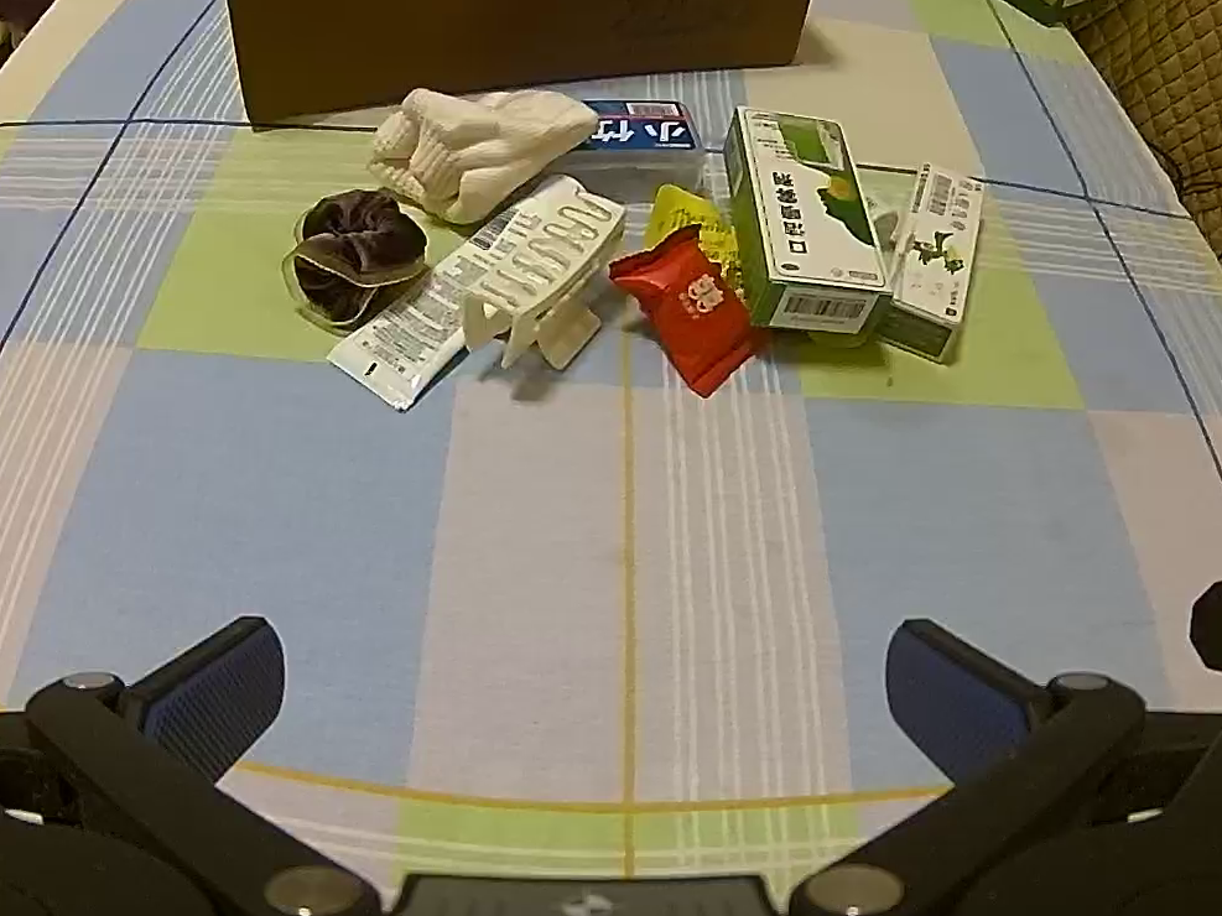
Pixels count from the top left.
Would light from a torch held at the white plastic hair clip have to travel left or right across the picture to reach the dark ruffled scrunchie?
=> left
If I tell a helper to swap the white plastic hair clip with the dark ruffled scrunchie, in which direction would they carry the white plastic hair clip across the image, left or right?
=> left
